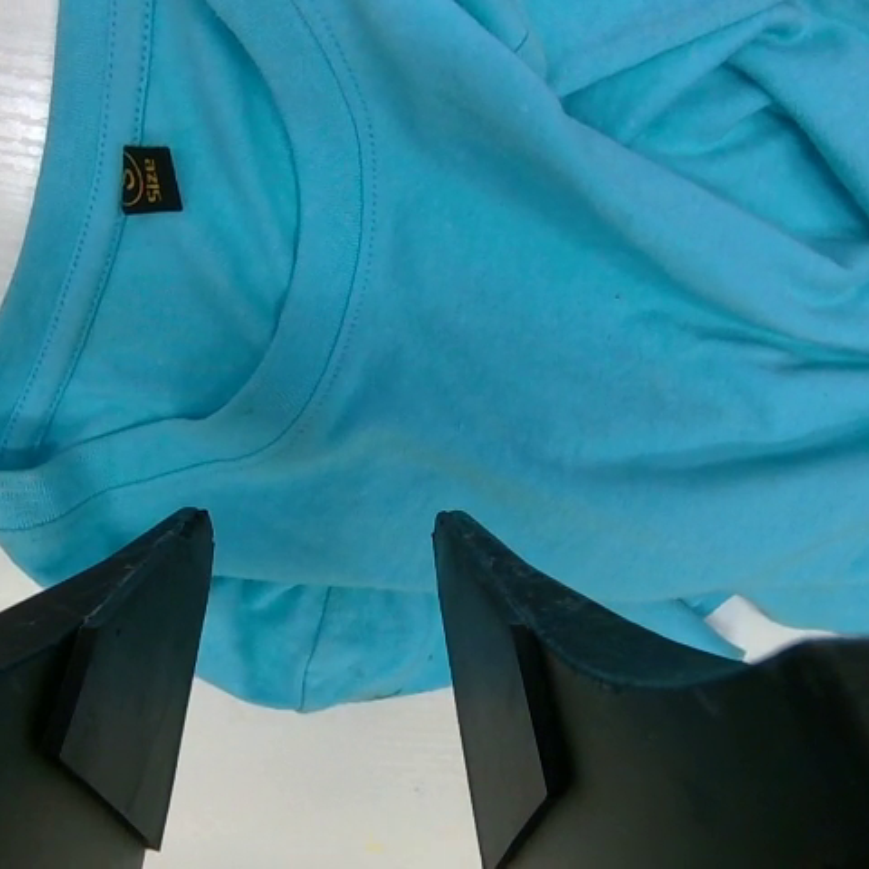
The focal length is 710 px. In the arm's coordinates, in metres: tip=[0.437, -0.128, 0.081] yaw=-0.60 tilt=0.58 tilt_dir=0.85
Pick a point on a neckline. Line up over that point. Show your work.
Neckline: pixel (308, 344)
Where the gripper would land: (312, 445)
Gap right in the image: about -0.001 m
Gap up in the image: about 0.028 m
Image right, in the arm's axes = (cos(yaw), sin(yaw)) = (cos(-0.60), sin(-0.60)) = (0.825, -0.565)
Image up, in the arm's axes = (-sin(yaw), cos(yaw)) = (0.565, 0.825)
Move = gap right * image right + gap up * image up = -0.001 * (0.825, -0.565) + 0.028 * (0.565, 0.825) = (0.015, 0.024) m
Target = tip + move = (0.437, -0.128) + (0.015, 0.024) = (0.452, -0.104) m
Distance to move = sqrt(0.015^2 + 0.024^2) = 0.028 m
Lined up to begin with (within 0.02 m)? 0.028 >= 0.02, so no
